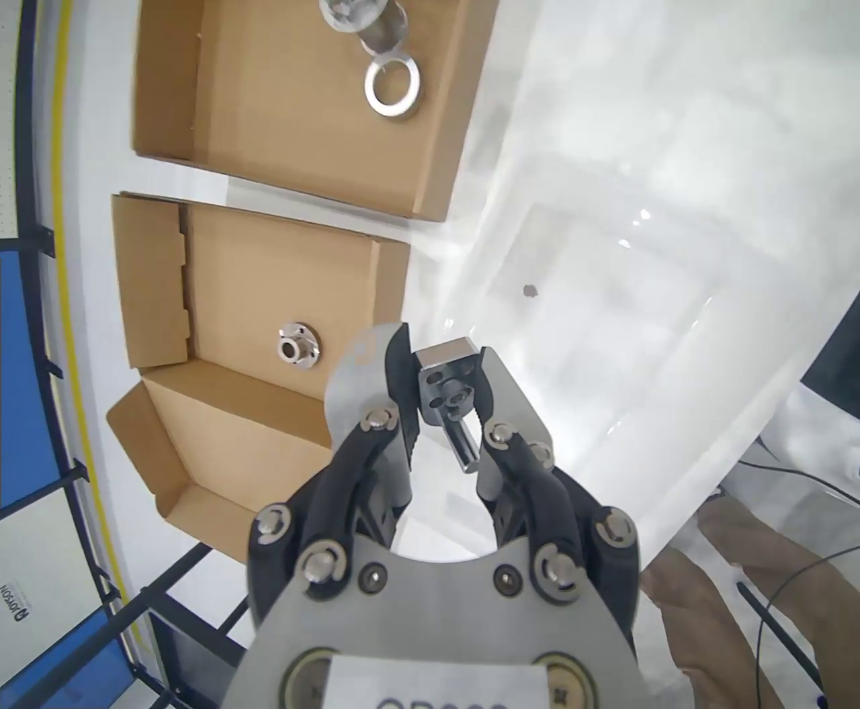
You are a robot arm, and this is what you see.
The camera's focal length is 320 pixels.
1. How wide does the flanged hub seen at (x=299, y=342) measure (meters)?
0.049 m.
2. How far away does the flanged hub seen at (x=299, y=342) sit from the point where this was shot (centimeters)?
35.4 cm.
